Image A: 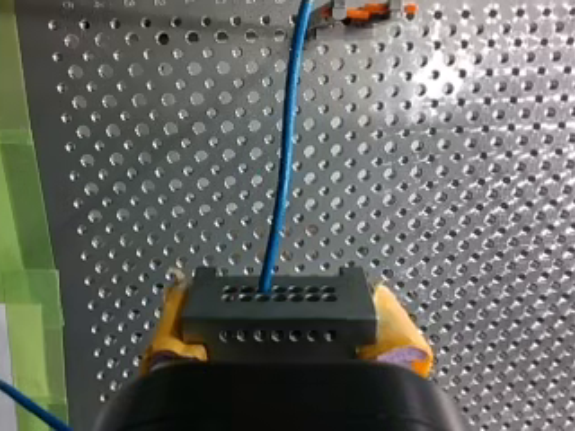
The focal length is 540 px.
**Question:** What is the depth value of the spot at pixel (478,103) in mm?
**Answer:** Roughly 406 mm.

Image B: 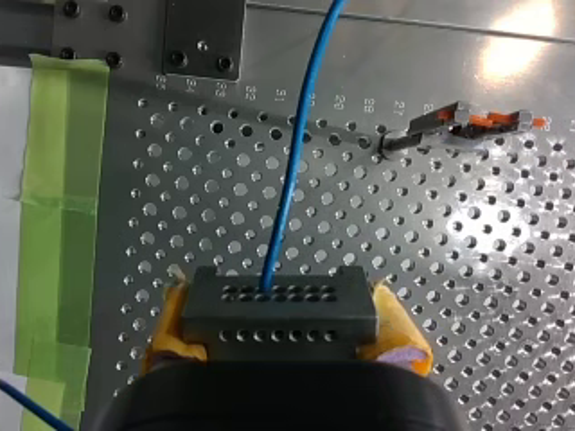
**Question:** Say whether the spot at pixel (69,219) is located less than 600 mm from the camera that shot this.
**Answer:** Yes.

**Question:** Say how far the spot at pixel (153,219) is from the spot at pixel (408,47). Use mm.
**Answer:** Roughly 206 mm.

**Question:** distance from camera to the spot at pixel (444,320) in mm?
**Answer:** Roughly 380 mm.

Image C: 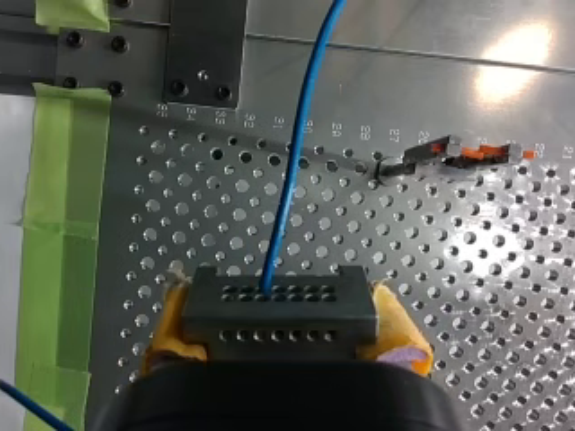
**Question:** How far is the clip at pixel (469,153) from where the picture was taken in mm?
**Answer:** Roughly 219 mm.

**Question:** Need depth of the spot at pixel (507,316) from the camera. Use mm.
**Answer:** Roughly 384 mm.

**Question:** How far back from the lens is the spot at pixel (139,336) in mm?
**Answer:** Roughly 371 mm.

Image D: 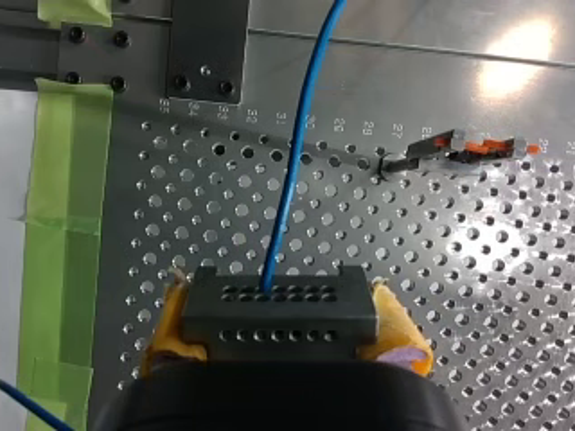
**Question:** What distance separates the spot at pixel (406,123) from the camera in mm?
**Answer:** Roughly 375 mm.

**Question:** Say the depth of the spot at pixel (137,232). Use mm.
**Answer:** Roughly 369 mm.

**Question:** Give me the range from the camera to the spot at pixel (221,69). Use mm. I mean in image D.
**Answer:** Roughly 363 mm.

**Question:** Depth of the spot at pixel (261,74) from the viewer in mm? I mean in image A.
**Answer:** Roughly 382 mm.

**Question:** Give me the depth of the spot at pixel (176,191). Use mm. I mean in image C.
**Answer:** Roughly 369 mm.

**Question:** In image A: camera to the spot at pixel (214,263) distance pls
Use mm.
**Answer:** Roughly 412 mm.

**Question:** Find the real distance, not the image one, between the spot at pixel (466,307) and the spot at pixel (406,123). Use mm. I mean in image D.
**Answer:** Roughly 135 mm.

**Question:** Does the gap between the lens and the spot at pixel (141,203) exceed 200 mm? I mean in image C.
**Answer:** Yes.

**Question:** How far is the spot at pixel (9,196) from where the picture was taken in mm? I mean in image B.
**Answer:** Roughly 360 mm.

